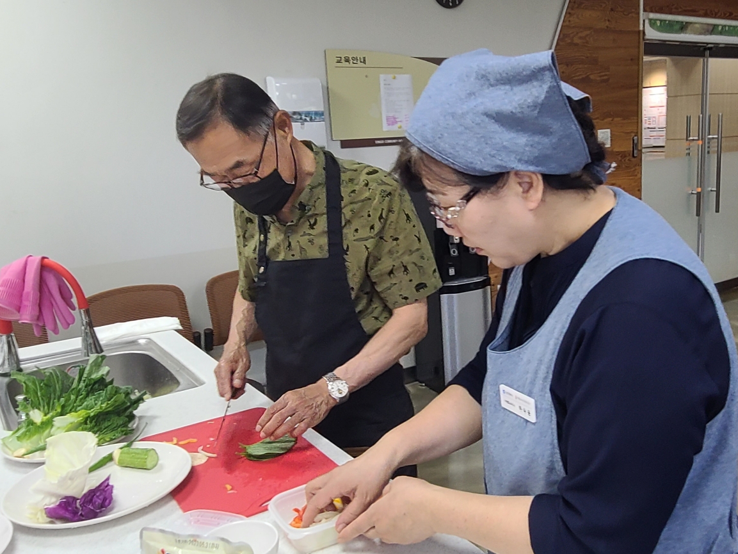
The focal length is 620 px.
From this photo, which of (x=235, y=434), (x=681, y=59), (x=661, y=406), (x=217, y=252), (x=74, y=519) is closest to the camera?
(x=661, y=406)

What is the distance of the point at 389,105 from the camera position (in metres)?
3.44

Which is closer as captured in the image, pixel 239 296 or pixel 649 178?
pixel 239 296

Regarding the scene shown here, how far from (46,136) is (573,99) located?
2527 mm

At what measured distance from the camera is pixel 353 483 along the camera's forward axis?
980 millimetres

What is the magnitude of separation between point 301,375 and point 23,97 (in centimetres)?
190

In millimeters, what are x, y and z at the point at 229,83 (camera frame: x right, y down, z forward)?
(-302, -419, 1333)

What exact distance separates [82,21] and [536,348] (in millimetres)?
2615

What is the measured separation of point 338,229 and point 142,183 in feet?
5.67

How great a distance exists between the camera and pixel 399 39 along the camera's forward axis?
3.43m

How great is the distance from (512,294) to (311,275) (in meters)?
0.63

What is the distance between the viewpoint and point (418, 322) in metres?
1.47

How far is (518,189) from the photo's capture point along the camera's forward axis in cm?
76

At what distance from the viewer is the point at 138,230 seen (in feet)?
9.49

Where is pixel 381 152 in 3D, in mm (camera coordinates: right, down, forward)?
(69, -705, 3503)

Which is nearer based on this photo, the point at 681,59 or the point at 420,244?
the point at 420,244

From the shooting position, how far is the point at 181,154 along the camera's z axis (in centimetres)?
292

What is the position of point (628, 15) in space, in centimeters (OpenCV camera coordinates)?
(180, -182, 429)

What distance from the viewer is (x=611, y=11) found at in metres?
4.19

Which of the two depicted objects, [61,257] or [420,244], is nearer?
[420,244]

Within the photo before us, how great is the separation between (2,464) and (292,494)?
0.69 meters

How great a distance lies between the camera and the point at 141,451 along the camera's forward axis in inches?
46.0

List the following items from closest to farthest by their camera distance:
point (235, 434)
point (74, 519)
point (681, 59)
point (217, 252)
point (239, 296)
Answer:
point (74, 519) < point (235, 434) < point (239, 296) < point (217, 252) < point (681, 59)
